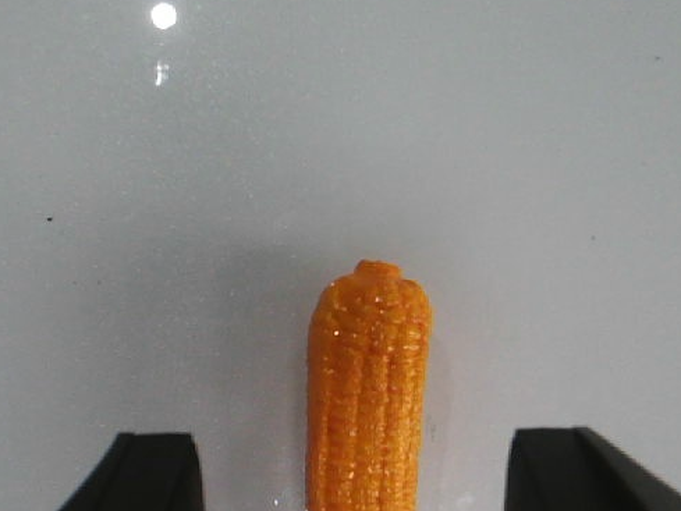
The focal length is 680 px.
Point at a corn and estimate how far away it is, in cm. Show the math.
Location: (372, 320)
Opposite edges: (308, 447), (417, 456)
Size in the image = √((417 - 308)² + (456 - 447)²) = 109 px
Physical size ≈ 4.0 cm
Depth = focal length × physical size / size in the image = 680 × 4.0 / 109 = 25.0 cm
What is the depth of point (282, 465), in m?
0.285
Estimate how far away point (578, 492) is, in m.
0.096
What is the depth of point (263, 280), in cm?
29.3
